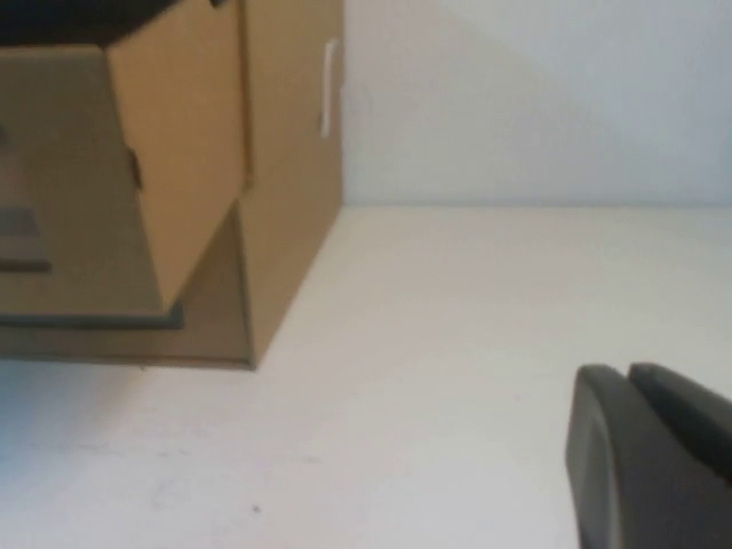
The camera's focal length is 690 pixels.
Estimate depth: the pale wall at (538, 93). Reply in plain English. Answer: About 73 centimeters.
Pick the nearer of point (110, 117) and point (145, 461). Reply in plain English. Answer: The nearer one is point (110, 117).
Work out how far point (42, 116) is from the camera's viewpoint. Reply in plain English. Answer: The depth is 27 centimeters.
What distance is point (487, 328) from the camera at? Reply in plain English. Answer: Around 54 centimeters.
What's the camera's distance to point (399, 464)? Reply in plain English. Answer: Looks like 41 centimeters.
